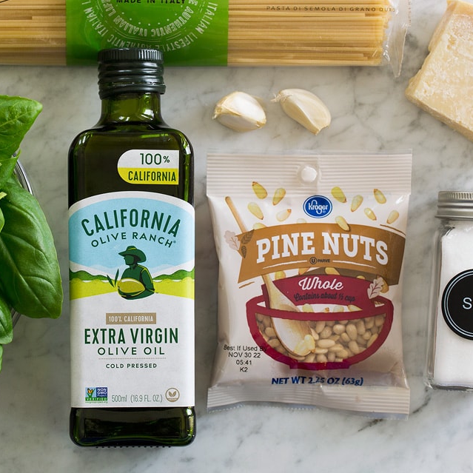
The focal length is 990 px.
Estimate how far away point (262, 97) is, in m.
0.554
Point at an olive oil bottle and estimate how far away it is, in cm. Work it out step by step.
Location: (132, 264)
Opposite edges: (129, 49), (134, 443)
Apparent span = √((134 - 129)² + (443 - 49)²) = 394 px
True span ≈ 19.9 cm
Depth = focal length · true span / apparent span = 990 · 19.9 / 394 = 50.0 cm
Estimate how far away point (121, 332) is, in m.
0.501
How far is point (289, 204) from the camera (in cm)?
53.9
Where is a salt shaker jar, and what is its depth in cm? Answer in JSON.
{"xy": [471, 291], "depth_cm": 51.8}
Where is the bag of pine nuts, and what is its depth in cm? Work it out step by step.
Location: (309, 280)
Opposite edges: (304, 152), (316, 405)
Apparent span = √((316 - 304)² + (405 - 152)²) = 253 px
True span ≈ 13.7 cm
Depth = focal length · true span / apparent span = 990 · 13.7 / 253 = 53.6 cm
